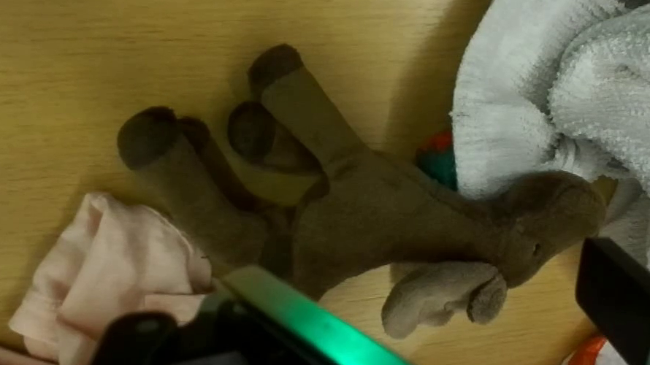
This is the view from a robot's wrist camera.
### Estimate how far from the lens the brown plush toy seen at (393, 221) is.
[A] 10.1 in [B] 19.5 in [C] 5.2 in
[A] 10.1 in

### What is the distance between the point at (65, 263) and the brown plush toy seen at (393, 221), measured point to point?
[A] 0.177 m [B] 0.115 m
[A] 0.177 m

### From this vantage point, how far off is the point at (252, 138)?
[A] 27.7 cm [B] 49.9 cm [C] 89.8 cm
[A] 27.7 cm

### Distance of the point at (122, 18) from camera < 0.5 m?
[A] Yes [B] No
[A] Yes

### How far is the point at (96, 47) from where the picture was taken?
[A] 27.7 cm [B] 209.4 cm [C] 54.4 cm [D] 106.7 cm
[A] 27.7 cm

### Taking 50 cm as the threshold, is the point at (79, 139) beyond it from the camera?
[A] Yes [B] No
[B] No

